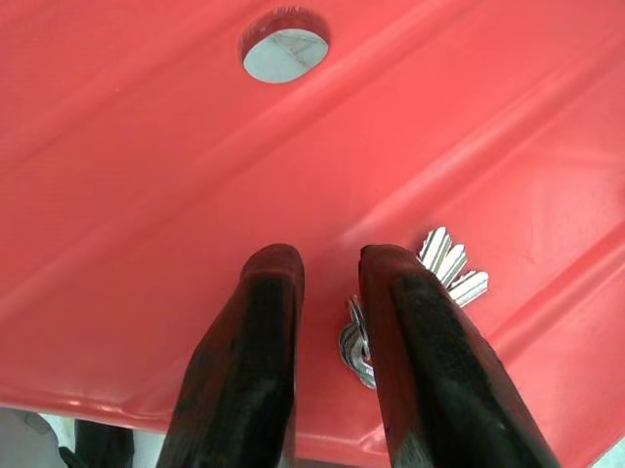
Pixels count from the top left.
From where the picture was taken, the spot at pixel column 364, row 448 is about 10.3 cm away.
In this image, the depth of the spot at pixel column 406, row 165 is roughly 12.3 cm.
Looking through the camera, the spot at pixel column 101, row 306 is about 11.6 cm away.
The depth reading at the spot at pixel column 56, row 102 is 12.6 cm.
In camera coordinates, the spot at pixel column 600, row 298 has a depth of 11.7 cm.
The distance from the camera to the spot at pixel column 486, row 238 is 12.0 cm.
